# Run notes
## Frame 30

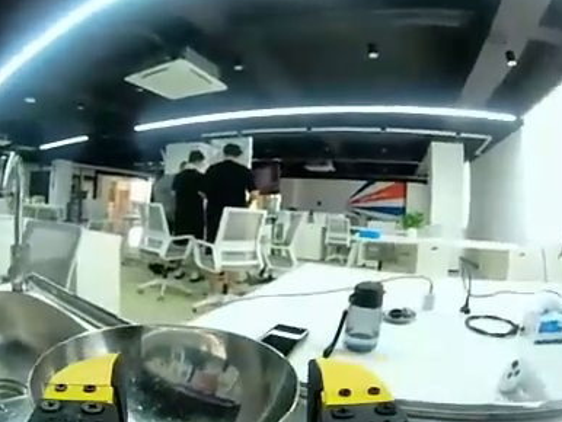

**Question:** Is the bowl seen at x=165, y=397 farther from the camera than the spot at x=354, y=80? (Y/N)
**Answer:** N

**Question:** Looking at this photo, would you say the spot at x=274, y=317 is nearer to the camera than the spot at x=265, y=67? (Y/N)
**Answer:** Y

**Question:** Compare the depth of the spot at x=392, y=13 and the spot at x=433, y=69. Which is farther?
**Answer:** spot at x=433, y=69

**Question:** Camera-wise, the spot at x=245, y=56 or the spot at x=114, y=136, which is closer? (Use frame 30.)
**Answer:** spot at x=245, y=56

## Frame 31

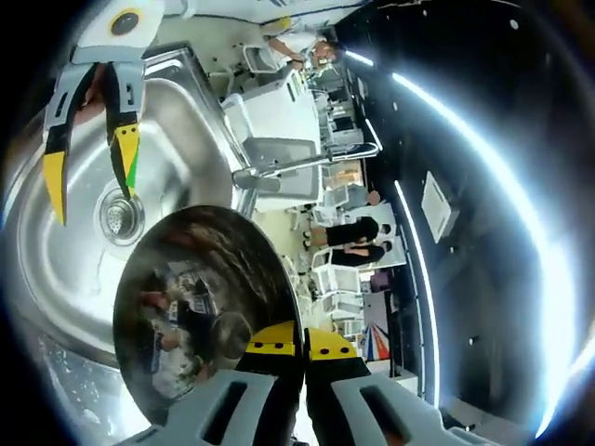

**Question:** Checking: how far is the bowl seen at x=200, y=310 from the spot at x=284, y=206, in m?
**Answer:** 1.93

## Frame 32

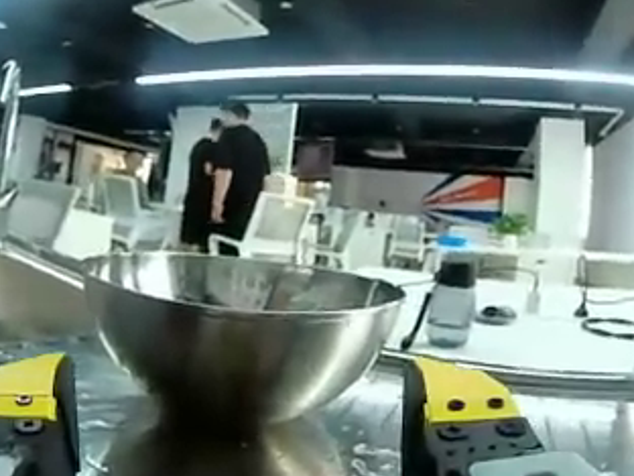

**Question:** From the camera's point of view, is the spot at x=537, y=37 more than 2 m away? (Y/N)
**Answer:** Y

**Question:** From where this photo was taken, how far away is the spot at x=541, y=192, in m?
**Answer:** 4.63

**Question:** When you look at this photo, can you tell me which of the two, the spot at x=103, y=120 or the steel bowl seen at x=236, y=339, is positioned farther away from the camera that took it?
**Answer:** spot at x=103, y=120

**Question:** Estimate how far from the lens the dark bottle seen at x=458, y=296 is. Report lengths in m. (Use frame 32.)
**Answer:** 0.60

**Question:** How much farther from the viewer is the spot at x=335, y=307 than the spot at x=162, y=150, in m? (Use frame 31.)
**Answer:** 2.51

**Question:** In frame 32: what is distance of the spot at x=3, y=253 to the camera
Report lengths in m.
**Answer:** 0.58

